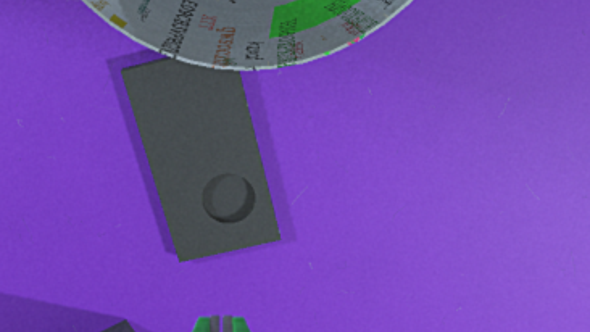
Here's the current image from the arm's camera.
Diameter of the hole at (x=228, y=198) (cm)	3.9
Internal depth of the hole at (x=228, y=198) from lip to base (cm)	0.7
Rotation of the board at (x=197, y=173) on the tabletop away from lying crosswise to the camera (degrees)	78
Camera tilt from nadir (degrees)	20
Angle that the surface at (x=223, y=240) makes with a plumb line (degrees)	90
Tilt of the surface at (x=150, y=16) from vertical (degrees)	11
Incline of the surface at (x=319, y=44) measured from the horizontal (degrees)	84
